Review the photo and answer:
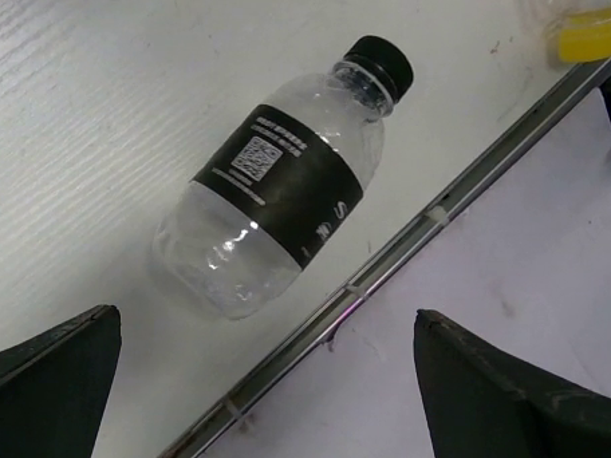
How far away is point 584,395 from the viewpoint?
8.6cm

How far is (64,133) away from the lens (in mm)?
221

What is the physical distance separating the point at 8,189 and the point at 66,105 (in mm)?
43

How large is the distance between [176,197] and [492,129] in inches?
7.28

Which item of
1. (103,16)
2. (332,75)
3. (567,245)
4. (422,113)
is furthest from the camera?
(567,245)

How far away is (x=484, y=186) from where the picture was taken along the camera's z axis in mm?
310

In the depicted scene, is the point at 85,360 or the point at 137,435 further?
the point at 137,435

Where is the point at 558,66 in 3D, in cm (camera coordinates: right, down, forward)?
(14.8, -9.5, 32.0)

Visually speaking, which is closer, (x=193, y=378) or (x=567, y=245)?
(x=193, y=378)

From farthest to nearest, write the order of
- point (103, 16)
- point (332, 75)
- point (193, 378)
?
point (193, 378) → point (332, 75) → point (103, 16)

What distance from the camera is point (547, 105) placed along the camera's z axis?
319 mm

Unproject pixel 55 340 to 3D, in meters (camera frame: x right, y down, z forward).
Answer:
(-0.054, 0.024, 0.110)

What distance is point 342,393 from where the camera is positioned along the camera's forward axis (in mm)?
300

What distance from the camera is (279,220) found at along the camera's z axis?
193 millimetres

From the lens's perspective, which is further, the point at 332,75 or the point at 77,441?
the point at 332,75

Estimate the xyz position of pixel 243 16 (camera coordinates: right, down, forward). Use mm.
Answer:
(-28, -95, 241)

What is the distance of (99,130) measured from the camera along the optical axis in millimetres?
226

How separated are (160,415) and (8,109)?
0.161 m

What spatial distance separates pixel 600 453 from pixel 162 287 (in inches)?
8.51

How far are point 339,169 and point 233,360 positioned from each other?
0.126m

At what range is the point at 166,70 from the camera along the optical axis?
23.3 centimetres

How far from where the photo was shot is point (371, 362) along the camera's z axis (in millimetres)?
304

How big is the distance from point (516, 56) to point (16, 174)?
267mm
